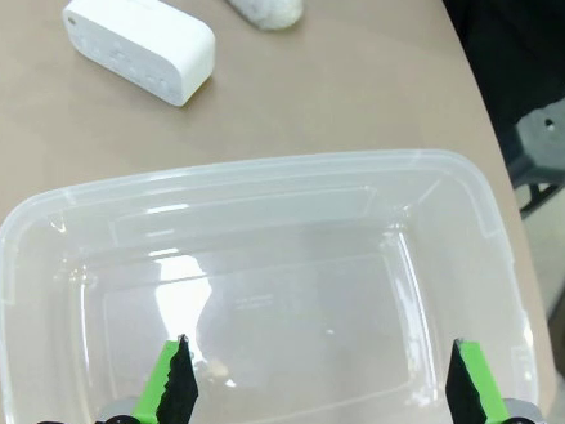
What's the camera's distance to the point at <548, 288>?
Approx. 140.2cm.
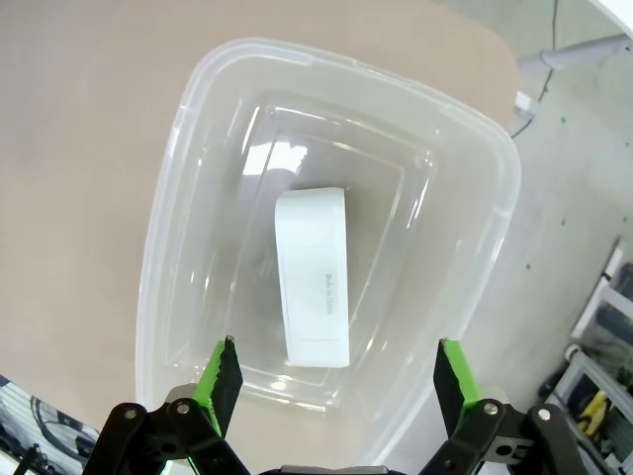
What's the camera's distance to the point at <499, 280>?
Approx. 120.1cm.
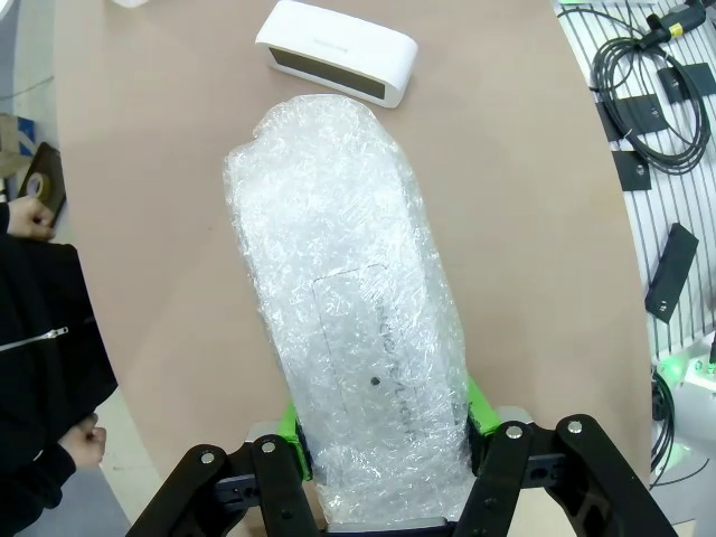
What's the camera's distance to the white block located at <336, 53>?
Approx. 29.4cm.
